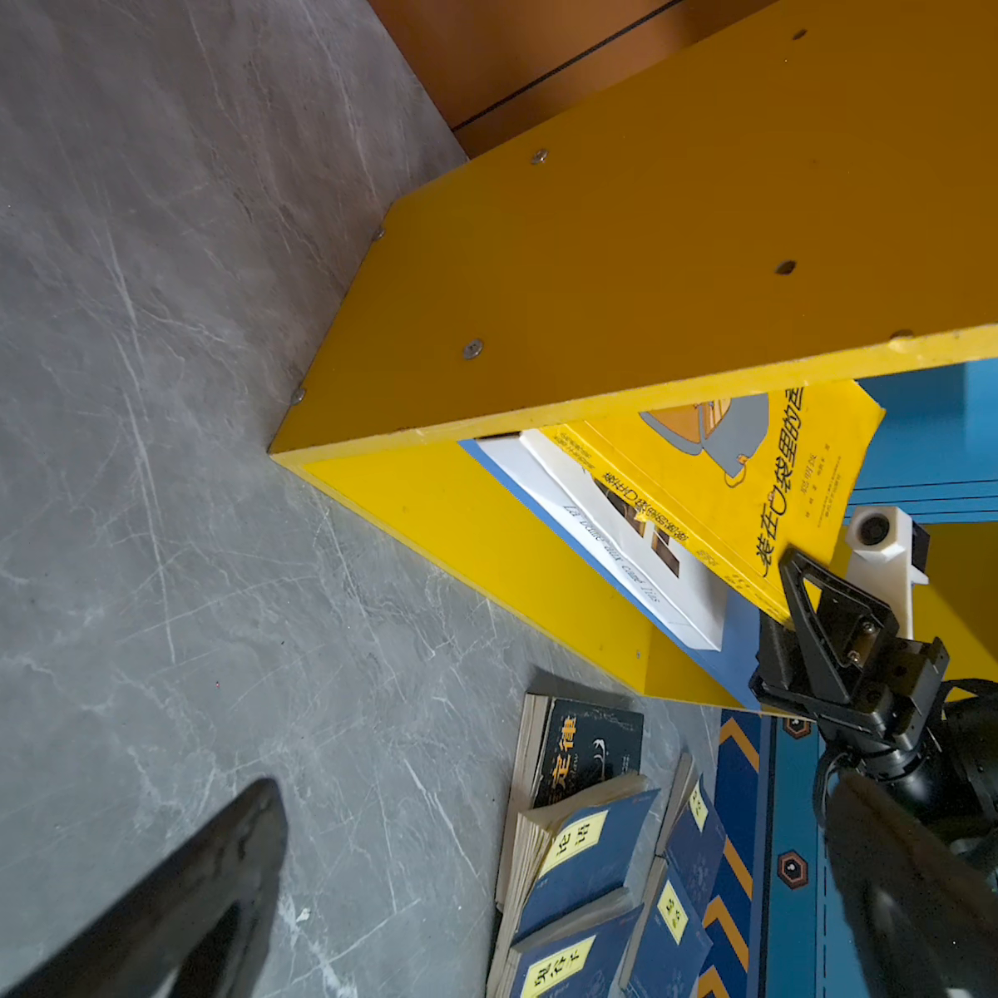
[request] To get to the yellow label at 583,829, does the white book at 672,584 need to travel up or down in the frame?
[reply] down
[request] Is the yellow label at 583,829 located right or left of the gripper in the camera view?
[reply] right
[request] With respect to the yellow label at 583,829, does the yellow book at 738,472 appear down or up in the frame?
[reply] up
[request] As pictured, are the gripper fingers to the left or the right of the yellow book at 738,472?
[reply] left
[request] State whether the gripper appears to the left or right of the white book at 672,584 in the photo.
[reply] left
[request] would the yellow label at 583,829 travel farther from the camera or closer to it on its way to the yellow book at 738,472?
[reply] closer
